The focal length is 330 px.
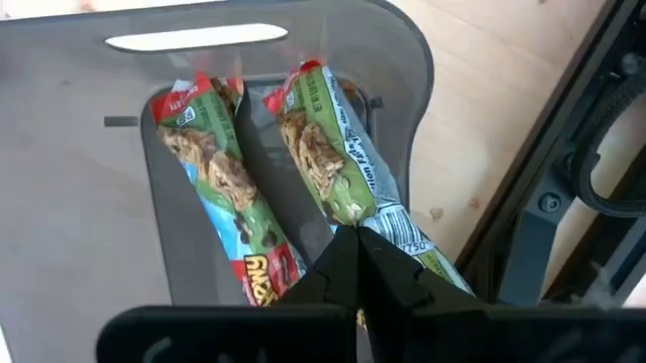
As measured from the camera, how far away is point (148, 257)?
0.193 m

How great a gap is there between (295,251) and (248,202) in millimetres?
34

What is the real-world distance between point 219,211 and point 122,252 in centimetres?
8.8

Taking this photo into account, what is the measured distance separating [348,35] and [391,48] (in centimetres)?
2.2

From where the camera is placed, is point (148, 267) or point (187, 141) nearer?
point (187, 141)

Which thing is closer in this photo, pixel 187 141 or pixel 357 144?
pixel 357 144

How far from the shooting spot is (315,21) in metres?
0.163

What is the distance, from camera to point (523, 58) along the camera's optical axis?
16.2 centimetres

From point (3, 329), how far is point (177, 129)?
0.613 feet

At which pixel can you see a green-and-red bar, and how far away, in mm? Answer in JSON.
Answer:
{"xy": [333, 151], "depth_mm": 113}

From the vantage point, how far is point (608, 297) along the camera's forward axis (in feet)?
0.564

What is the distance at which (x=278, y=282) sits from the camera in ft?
0.489

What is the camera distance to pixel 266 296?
0.487 ft

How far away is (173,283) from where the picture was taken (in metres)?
0.196

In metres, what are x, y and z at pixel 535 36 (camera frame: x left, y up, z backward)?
(-0.105, 0.073, -0.159)

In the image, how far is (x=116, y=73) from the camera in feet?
0.565

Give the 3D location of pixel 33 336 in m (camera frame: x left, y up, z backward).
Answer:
(0.187, -0.098, -0.207)

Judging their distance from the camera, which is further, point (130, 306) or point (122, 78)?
point (130, 306)
